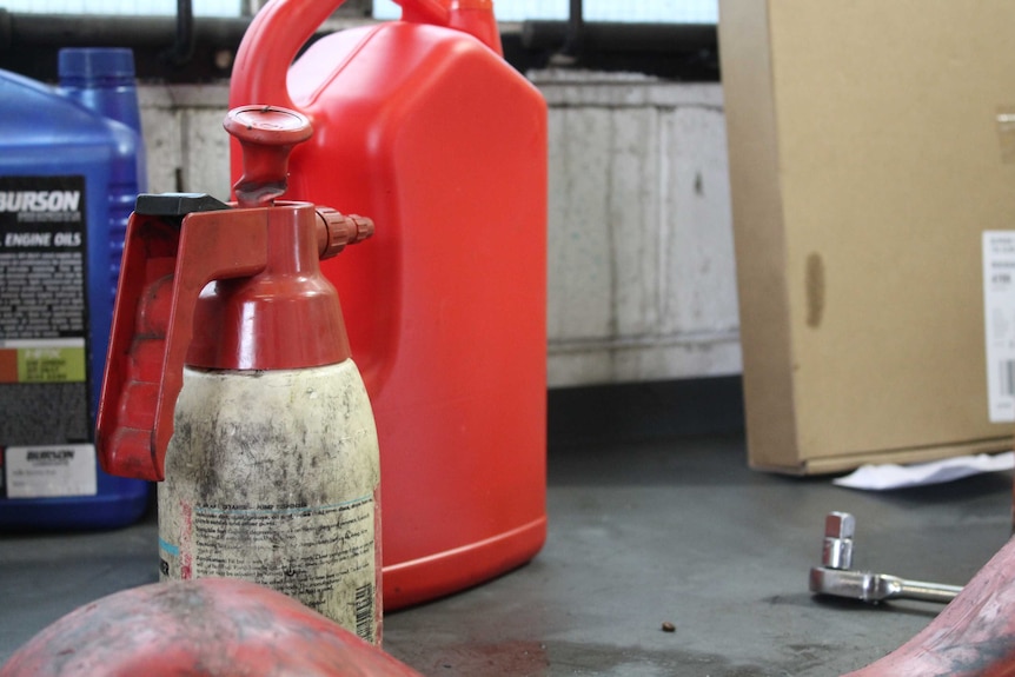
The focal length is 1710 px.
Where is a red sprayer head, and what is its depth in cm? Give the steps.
Pixel: (219, 290)
Opposite edges: (103, 466), (311, 131)
Size in pixels = √((311 − 103)² + (466 − 131)²) = 394 px
Real size ≈ 17.3 cm
Distance from the camera = focal length × real size ÷ size in pixels = 1710 × 17.3 ÷ 394 = 75.1 cm
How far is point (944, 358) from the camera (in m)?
1.273
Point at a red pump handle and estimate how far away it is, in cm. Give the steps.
Pixel: (164, 327)
Opposite edges: (110, 471), (206, 212)
Size in pixels = √((206 − 110)² + (471 − 212)²) = 276 px
Real size ≈ 12.0 cm
Distance from the camera = focal length × real size ÷ size in pixels = 1710 × 12.0 ÷ 276 = 74.3 cm
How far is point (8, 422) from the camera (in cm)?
110.4
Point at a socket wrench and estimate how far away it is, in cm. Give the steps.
Pixel: (864, 581)
Opposite edges: (821, 552), (946, 603)
Size in pixels = √((946 − 821)² + (603 − 552)²) = 135 px
Real size ≈ 7.6 cm
Distance from the camera = focal length × real size ÷ size in pixels = 1710 × 7.6 ÷ 135 = 96.3 cm
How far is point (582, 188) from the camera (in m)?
1.407
